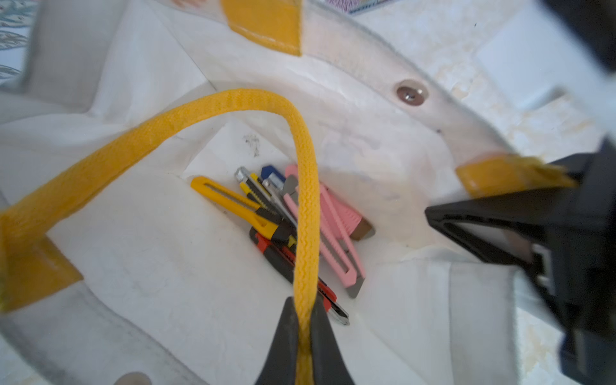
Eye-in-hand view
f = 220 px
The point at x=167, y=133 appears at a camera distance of 12 cm.
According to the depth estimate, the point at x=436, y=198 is 15 cm from the camera.
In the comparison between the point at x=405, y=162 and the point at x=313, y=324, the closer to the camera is the point at x=313, y=324.
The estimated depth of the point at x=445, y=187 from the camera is 14 cm.
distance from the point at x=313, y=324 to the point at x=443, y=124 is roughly 11 cm
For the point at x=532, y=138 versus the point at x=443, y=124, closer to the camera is the point at x=443, y=124.
